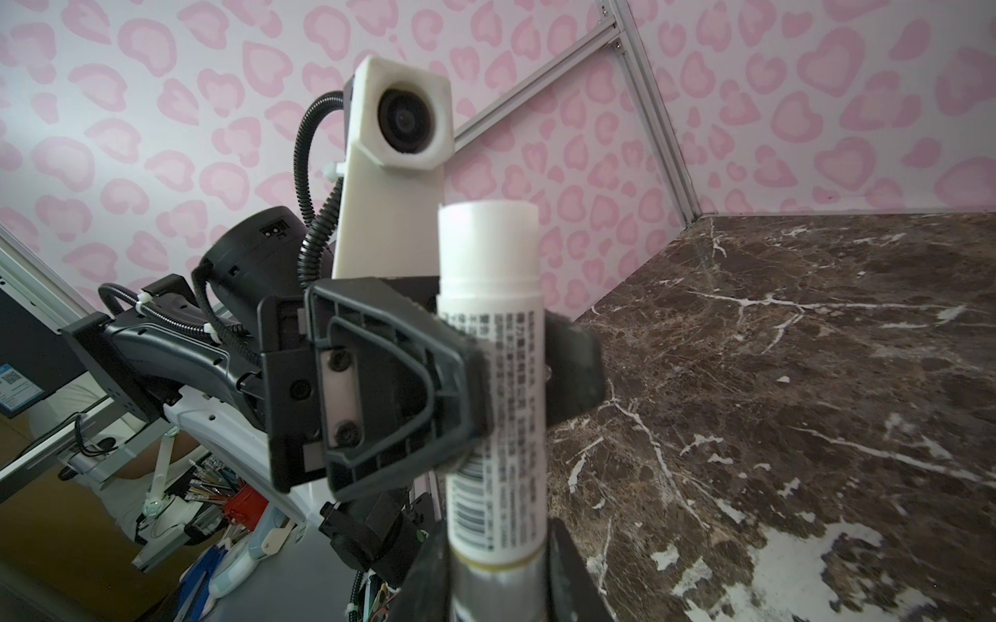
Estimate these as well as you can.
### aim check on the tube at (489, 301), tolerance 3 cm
no

